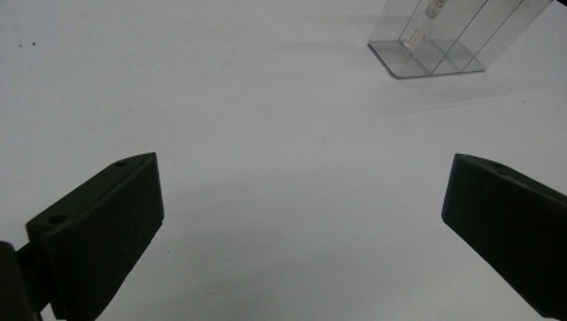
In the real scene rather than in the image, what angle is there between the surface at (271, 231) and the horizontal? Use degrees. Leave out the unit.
0
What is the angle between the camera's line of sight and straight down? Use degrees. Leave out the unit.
37
